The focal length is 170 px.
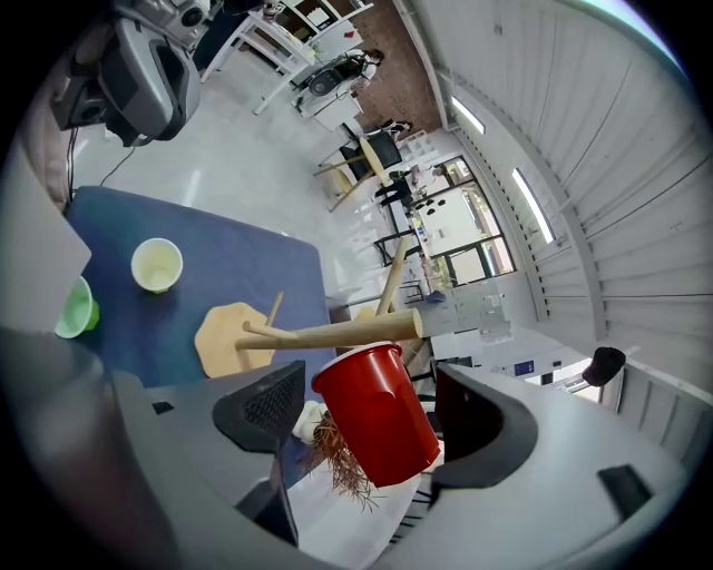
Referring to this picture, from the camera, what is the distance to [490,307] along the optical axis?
9.192ft

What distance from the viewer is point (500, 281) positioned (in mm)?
2929

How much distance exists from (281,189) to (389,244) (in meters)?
2.382

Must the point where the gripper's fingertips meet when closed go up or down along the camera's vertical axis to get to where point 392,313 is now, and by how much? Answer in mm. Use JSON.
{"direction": "up", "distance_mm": 32}

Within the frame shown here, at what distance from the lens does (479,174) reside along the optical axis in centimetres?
335.4

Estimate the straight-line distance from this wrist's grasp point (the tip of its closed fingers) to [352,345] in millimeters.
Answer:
25

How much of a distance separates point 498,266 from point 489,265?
0.209 m

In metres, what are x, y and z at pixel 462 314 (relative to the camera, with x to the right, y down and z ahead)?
(1.927, 0.611, 3.046)

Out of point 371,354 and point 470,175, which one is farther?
point 470,175

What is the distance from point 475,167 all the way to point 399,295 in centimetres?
391.5

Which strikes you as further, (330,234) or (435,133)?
(435,133)

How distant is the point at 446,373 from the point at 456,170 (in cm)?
529.6

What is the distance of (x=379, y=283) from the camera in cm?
262.9

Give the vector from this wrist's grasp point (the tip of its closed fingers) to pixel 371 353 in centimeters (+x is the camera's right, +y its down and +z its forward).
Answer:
(1.1, -0.4, 0.6)

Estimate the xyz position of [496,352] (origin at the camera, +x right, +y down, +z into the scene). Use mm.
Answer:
(2683, 1413, 2808)

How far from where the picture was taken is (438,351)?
3.209 metres

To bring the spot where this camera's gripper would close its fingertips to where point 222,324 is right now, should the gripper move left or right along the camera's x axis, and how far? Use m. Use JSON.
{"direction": "left", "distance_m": 0.253}

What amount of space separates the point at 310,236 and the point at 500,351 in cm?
397.9

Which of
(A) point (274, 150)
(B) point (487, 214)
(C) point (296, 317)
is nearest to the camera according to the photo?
(C) point (296, 317)

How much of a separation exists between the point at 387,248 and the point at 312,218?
1826 millimetres

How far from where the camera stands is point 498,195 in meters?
3.004

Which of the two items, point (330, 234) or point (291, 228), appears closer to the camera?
point (291, 228)

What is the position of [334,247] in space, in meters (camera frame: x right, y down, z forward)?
(-0.350, -0.411, 1.876)

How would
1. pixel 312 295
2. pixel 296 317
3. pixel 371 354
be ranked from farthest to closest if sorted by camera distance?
pixel 312 295, pixel 296 317, pixel 371 354

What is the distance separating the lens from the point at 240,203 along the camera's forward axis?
3.239 feet

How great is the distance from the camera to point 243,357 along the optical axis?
26.3 cm

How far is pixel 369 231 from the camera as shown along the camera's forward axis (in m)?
2.862
